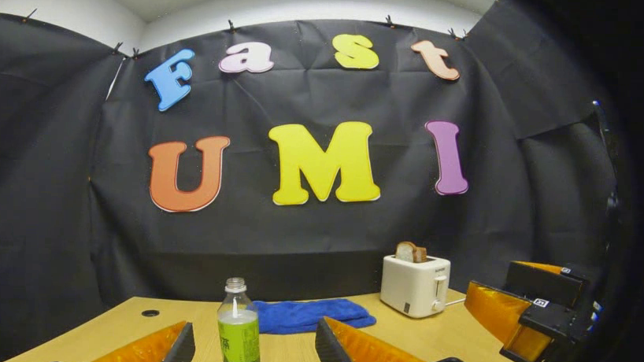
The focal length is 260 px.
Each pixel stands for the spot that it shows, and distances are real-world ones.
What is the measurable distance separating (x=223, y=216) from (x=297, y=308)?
37.3 centimetres

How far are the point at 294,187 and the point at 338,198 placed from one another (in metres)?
0.14

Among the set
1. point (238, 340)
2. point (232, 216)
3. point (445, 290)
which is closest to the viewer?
point (238, 340)

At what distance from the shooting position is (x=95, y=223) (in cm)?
59.8

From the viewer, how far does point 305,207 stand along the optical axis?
74.6 cm

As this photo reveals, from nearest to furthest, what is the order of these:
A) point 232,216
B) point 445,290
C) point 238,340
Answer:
point 238,340 → point 445,290 → point 232,216

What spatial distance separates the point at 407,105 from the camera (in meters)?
0.92

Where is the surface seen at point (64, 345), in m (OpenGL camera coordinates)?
(-0.484, -0.352, -0.179)

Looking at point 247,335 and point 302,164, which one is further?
point 302,164

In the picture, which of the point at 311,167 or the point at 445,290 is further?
the point at 311,167

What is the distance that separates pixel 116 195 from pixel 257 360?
0.78 meters

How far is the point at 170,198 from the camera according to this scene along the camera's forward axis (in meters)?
0.69

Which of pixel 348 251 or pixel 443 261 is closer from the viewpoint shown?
pixel 443 261

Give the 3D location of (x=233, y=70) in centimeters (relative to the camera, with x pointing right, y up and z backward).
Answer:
(-31.3, 52.2, -88.4)

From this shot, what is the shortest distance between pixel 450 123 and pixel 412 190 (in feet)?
1.23

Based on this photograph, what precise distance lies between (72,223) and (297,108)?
3.018ft

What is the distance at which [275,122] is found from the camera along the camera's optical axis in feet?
2.68

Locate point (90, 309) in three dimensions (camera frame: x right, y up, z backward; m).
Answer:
(-0.769, -0.480, -0.466)

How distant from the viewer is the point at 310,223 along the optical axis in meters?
0.73

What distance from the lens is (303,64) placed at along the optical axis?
91.0 centimetres

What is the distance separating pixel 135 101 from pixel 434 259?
1.25 meters

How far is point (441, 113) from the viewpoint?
0.91 metres

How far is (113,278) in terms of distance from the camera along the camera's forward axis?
0.57 m
